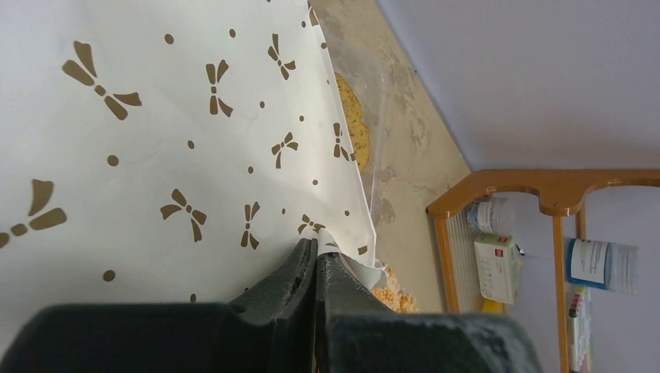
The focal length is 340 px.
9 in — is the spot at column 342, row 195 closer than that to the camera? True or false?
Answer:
True.
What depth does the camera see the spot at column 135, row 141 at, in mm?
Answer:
Approx. 108 mm.
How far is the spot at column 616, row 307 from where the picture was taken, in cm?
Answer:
Approx. 64.8 cm.
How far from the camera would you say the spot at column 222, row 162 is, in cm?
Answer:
Approx. 12.7 cm.
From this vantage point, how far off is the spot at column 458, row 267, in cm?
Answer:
Approx. 52.9 cm.
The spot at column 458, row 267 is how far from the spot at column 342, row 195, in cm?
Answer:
Approx. 43.8 cm.
